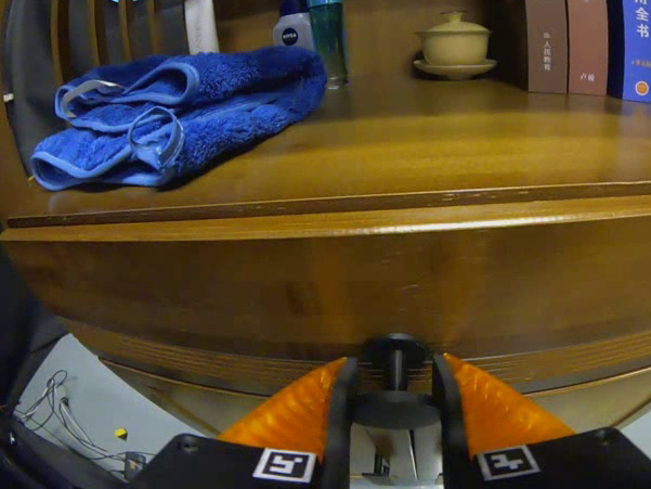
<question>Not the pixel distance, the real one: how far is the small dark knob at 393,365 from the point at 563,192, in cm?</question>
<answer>9.1 cm</answer>
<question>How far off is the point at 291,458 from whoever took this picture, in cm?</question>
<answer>7.0 cm</answer>
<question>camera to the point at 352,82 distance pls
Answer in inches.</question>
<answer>13.9 in</answer>
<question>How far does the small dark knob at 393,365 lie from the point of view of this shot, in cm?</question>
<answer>12.2 cm</answer>
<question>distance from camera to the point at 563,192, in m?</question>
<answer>0.093 m</answer>
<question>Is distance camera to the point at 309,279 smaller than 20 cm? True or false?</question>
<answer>true</answer>
